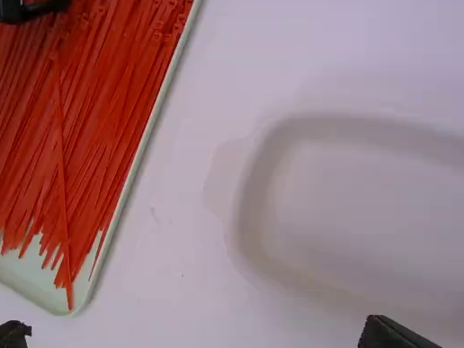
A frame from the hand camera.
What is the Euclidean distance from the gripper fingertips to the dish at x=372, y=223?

21.8 cm

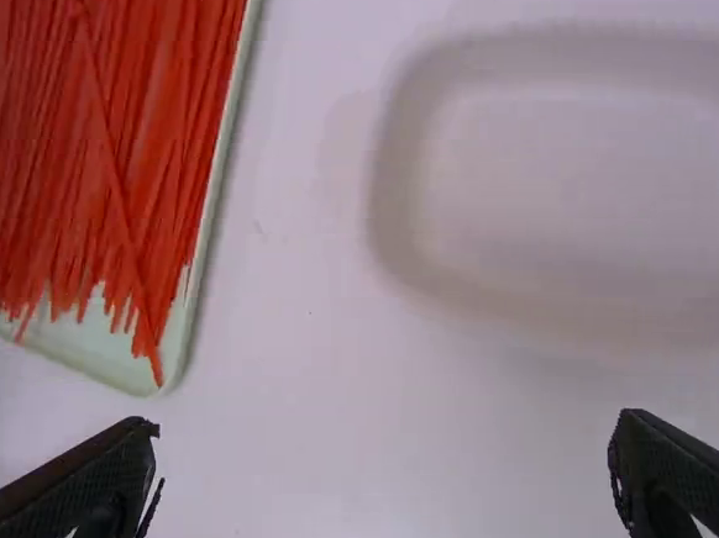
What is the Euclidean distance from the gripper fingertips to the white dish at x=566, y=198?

18.6 cm

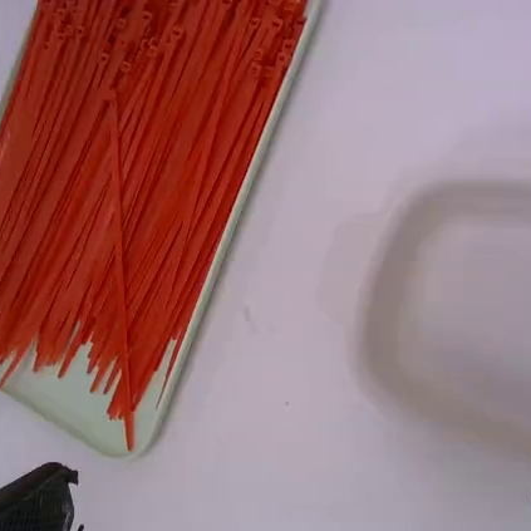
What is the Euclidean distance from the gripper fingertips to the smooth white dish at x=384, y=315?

19.6 cm

